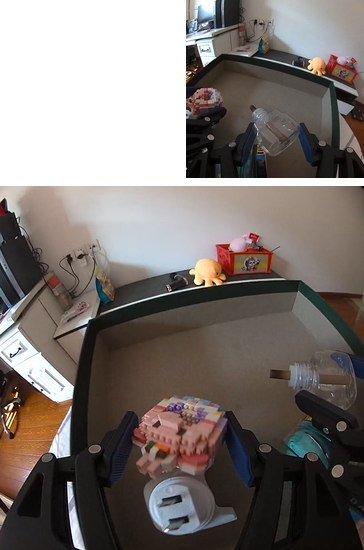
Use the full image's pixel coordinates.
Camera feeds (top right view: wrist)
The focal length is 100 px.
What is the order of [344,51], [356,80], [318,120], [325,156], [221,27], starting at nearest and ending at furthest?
[325,156]
[318,120]
[221,27]
[344,51]
[356,80]

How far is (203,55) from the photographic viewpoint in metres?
0.850

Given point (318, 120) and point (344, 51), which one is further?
point (344, 51)

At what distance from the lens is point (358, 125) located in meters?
0.966

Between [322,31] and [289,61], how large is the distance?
20.65 inches

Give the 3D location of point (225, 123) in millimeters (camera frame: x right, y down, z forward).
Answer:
(-87, 58, 153)

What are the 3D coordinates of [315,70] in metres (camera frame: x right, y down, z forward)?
(0.378, -0.185, 0.887)

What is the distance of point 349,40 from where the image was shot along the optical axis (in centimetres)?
80.2

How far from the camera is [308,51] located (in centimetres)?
107.7

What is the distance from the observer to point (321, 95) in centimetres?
21.6

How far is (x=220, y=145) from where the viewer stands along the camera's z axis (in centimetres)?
12.2

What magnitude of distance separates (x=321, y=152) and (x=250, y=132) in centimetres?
6.9

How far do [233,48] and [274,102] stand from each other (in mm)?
1090

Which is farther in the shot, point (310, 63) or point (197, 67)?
point (197, 67)

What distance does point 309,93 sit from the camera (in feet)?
0.740

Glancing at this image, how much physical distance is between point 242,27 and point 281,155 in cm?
126.8

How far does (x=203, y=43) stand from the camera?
2.399ft
